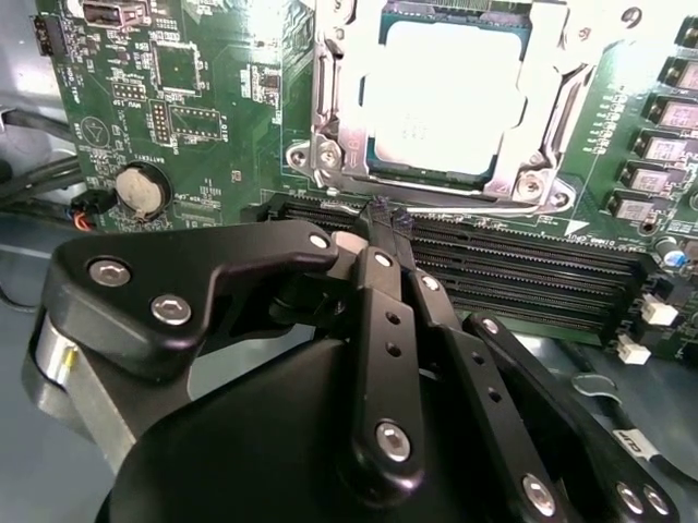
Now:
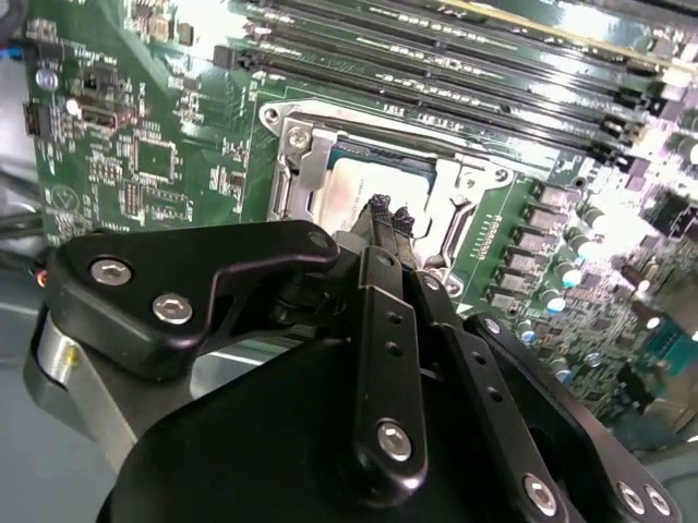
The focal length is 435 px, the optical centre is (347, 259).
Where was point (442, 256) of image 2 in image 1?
[543, 153]
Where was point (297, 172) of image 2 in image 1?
[341, 56]
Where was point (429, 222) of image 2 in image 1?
[523, 104]
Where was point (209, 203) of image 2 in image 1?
[244, 115]
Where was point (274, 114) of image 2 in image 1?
out of view
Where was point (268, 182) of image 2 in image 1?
[309, 76]
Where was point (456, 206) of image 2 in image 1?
[562, 76]
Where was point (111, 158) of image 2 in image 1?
[132, 74]
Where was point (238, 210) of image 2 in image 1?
[278, 121]
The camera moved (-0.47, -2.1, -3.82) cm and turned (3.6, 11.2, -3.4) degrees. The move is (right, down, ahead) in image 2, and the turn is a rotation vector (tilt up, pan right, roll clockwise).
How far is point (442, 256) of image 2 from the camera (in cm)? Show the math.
Same point in image 1: (543, 153)
Lens distortion: small
With the camera's turn undone = (543, 153) rotated by (-3.6, -11.2, 3.4) degrees = (451, 196)
Parallax in y = 196 − 256 = -60 px
Pixels from centre = 196 − 259 = -63 px
Depth = (focal length × move down − pixels from centre × move ahead) ÷ parallax = (435 × (-2.1) − (-63) × (-3.82)) ÷ (-60) = (-913.5 − 240.66) ÷ (-60) = -1154.16 ÷ (-60) = 19.2 cm
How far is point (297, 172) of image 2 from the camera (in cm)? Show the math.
Same point in image 1: (341, 56)
Lens distortion: small
With the camera's turn undone = (341, 56) rotated by (-3.6, -11.2, 3.4) degrees = (267, 82)
Parallax in y = 82 − 172 = -90 px
Pixels from centre = 82 − 259 = -177 px
Depth = (focal length × move down − pixels from centre × move ahead) ÷ parallax = (435 × (-2.1) − (-177) × (-3.82)) ÷ (-90) = (-913.5 − 676.14) ÷ (-90) = -1589.64 ÷ (-90) = 17.7 cm
